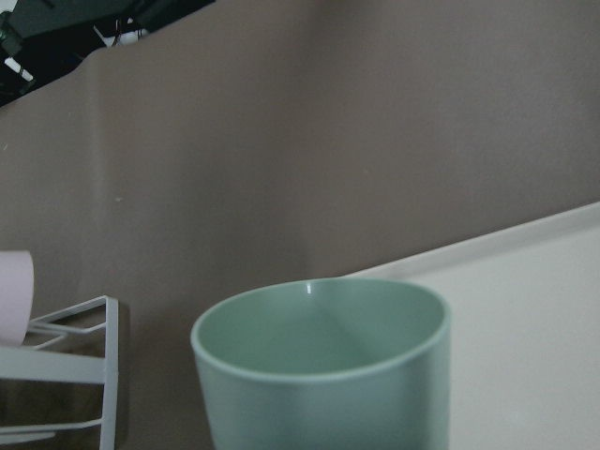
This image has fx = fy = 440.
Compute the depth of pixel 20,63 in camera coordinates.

593 mm.

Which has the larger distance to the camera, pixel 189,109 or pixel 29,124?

Pixel 29,124.

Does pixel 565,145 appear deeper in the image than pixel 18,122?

No.

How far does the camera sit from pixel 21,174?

530 mm.

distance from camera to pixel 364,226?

348 mm.

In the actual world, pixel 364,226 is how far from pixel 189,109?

241 mm.

